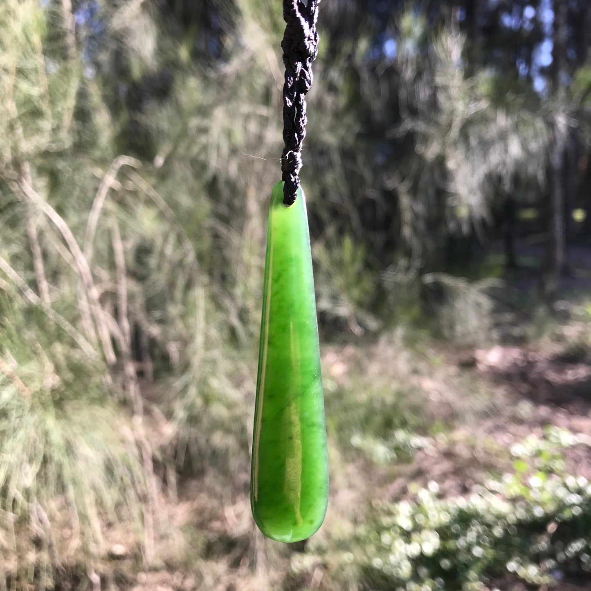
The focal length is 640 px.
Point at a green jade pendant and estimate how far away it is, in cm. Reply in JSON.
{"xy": [289, 385], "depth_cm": 11.4}
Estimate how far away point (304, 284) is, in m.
0.114
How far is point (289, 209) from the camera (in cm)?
11.1
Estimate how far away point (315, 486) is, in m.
0.117
